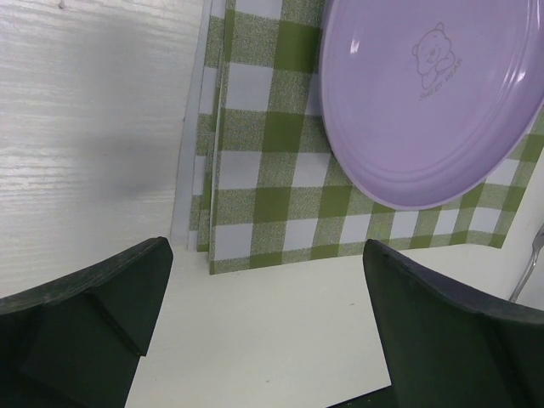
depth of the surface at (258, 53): 0.18 m
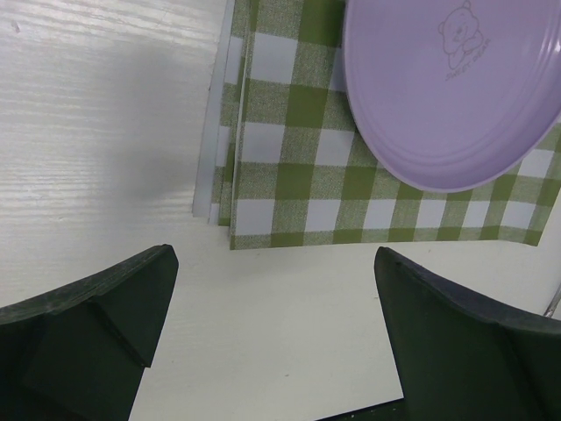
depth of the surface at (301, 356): 0.30 m
